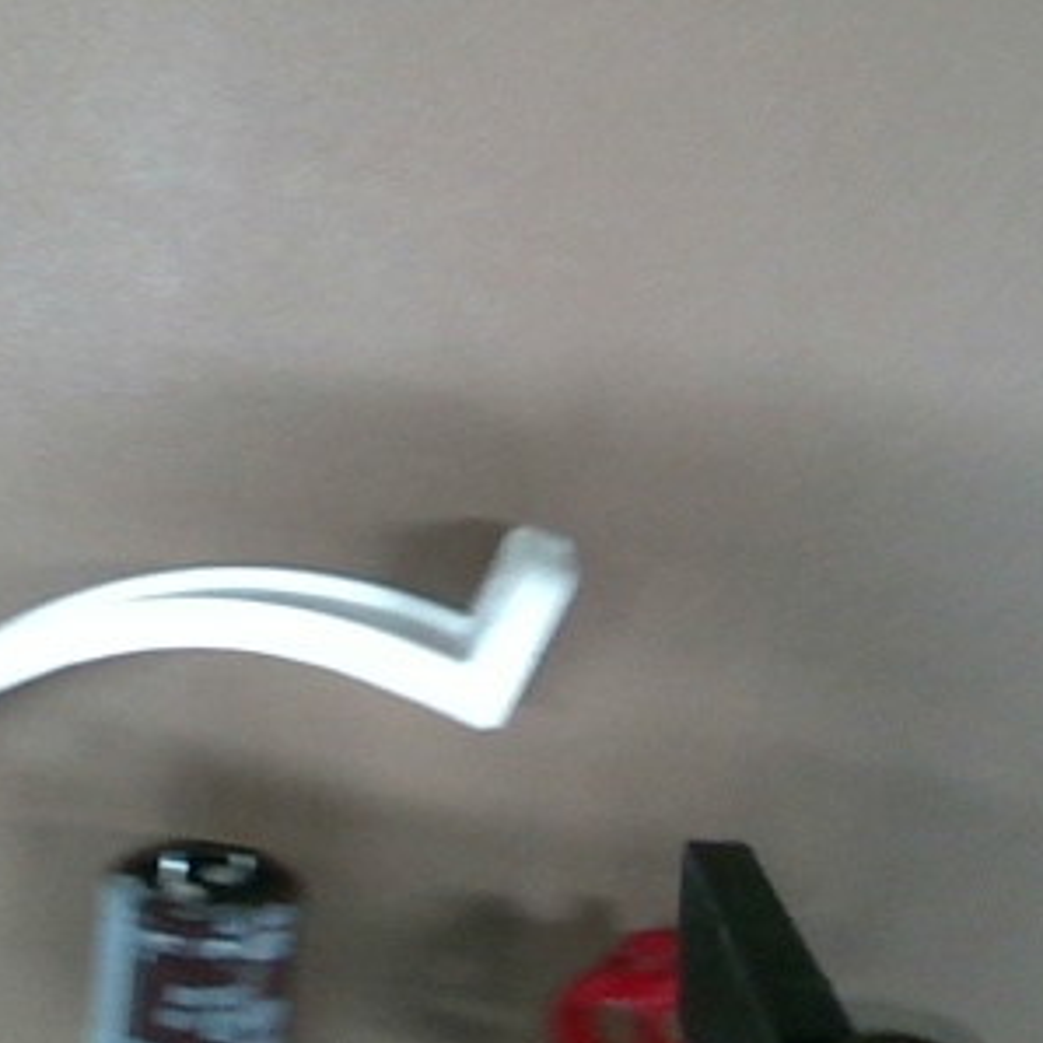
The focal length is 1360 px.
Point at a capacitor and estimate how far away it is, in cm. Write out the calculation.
Pixel: (194, 911)
Edges: (91, 1023), (286, 1042)
Apparent span = sqrt((286 - 91)**2 + (1042 - 1023)**2) = 196 px
True span ~ 2.9 cm
Depth = focal length * true span / apparent span = 1360 * 2.9 / 196 = 20.1 cm
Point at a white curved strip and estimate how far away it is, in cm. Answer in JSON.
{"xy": [460, 663], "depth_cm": 19.3}
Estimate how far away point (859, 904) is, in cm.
21.6
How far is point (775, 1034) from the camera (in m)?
0.115
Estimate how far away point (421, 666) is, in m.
0.193
